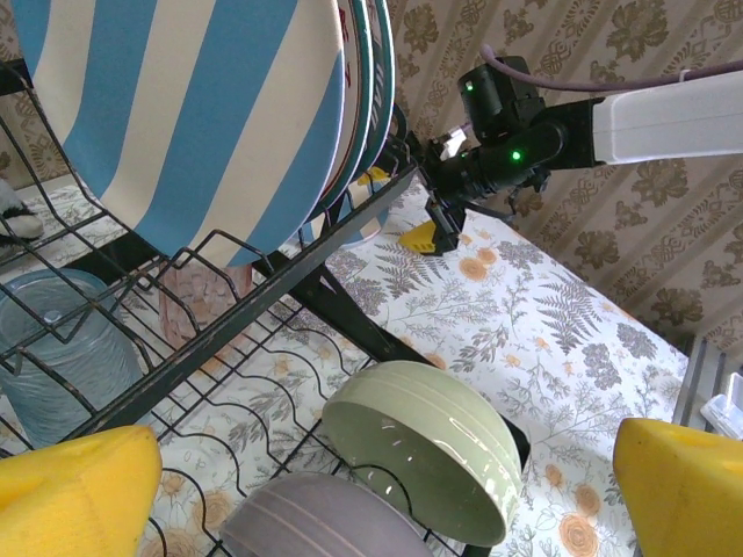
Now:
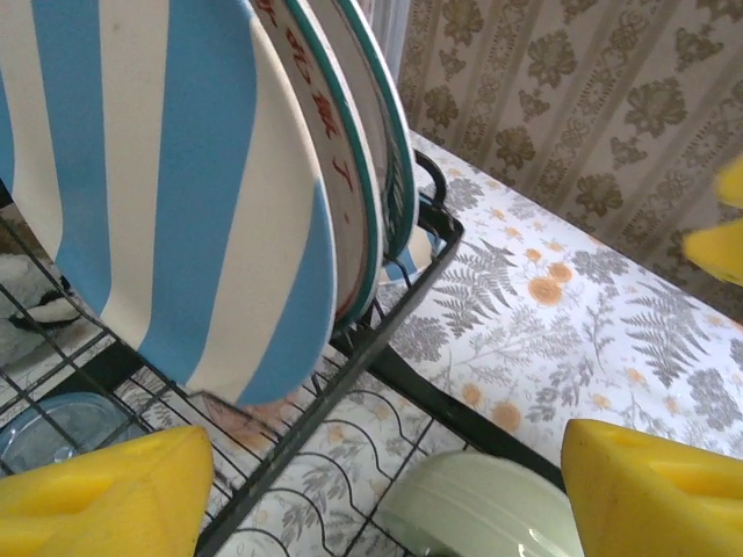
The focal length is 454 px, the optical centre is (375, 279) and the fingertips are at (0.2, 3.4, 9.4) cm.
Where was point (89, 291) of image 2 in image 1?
[92, 173]
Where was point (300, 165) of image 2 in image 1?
[327, 42]
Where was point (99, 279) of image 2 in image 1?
[105, 161]
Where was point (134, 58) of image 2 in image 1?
out of view
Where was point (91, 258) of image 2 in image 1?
[102, 142]
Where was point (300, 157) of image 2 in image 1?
[329, 34]
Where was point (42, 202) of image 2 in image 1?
[63, 90]
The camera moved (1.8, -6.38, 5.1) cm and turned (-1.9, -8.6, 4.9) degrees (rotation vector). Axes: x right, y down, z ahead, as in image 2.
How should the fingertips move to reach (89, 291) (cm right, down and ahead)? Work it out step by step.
Same point in image 1: (92, 173)
Lens distortion: small
Without the rotation = (92, 173) rotated by (1.9, 8.6, -4.9) degrees = (170, 186)
Disparity in y = 186 - 291 = -105 px
Pixels from centre = 186 - 279 = -93 px
Depth = (focal length * move down - pixels from centre * move ahead) / disparity = (454 * (-6.38) - (-93) * 5.1) / (-105) = (-2896.52 - (-474.3)) / (-105) = -2422.22 / (-105) = 23.1 cm
Right of the camera = (x - centre x) * depth / focal length = (89 - 375) * 23.1 / 454 = -14.6 cm
Down from the camera = (y - centre y) * depth / focal length = (291 - 279) * 23.1 / 454 = 0.6 cm
From the fingertips = (right, down, depth) - fingertips = (-14.6, 0.6, 23.1) - (0.2, 3.4, 9.4) = (-14.8, -2.8, 13.7) cm
If I closed now, would that point be between the fingertips? no
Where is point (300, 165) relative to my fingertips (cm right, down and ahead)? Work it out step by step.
Same point in image 1: (327, 42)
Lens distortion: small
Without the rotation = (327, 42) rotated by (1.9, 8.6, -4.9) degrees = (374, 27)
Disparity in y = 27 - 165 = -138 px
Pixels from centre = 27 - 279 = -252 px
Depth = (focal length * move down - pixels from centre * move ahead) / disparity = (454 * (-6.38) - (-252) * 5.1) / (-138) = (-2896.52 - (-1285.2)) / (-138) = -1611.32 / (-138) = 11.7 cm
Right of the camera = (x - centre x) * depth / focal length = (300 - 375) * 11.7 / 454 = -1.9 cm
Down from the camera = (y - centre y) * depth / focal length = (165 - 279) * 11.7 / 454 = -2.9 cm
From the fingertips = (right, down, depth) - fingertips = (-1.9, -2.9, 11.7) - (0.2, 3.4, 9.4) = (-2.1, -6.3, 2.3) cm
If I closed now, would that point be between the fingertips? no
